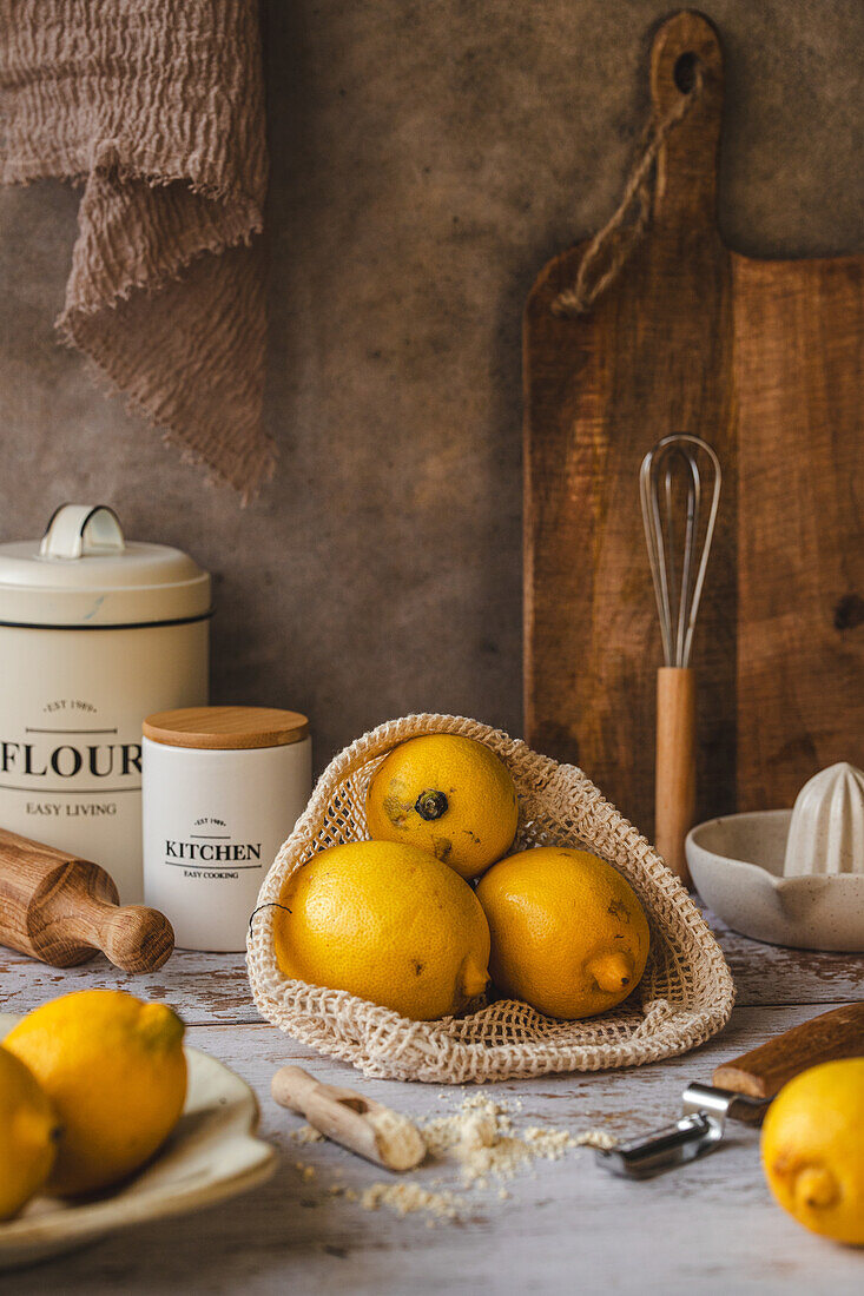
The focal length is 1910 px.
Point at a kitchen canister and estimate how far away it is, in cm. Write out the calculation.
Position in the image: (219, 813)
Endpoints: (189, 947), (243, 707)
Size in pixels = sqrt((243 - 189)^2 + (947 - 707)^2) = 246 px
Actual size ≈ 11.7 cm
Depth = focal length * actual size / size in pixels = 1910 * 11.7 / 246 = 90.8 cm
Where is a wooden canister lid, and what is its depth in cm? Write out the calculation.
Position in the image: (226, 727)
Endpoints: (144, 727), (308, 727)
Size in pixels = 308 - 144 = 164 px
Actual size ≈ 7.8 cm
Depth = focal length * actual size / size in pixels = 1910 * 7.8 / 164 = 90.8 cm
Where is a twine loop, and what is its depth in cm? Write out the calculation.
Position in the image: (619, 217)
Endpoints: (572, 318), (699, 64)
Size in pixels = sqrt((699 - 572)^2 + (318 - 64)^2) = 284 px
Actual size ≈ 15.5 cm
Depth = focal length * actual size / size in pixels = 1910 * 15.5 / 284 = 104.2 cm
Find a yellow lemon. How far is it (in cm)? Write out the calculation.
Position in the image: (384, 930)
Endpoints: (283, 893), (486, 963)
Size in pixels = sqrt((486 - 283)^2 + (963 - 893)^2) = 215 px
Actual size ≈ 9.0 cm
Depth = focal length * actual size / size in pixels = 1910 * 9.0 / 215 = 80.0 cm
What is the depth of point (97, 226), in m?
0.963
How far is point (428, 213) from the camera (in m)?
1.059
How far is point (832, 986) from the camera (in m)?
0.893
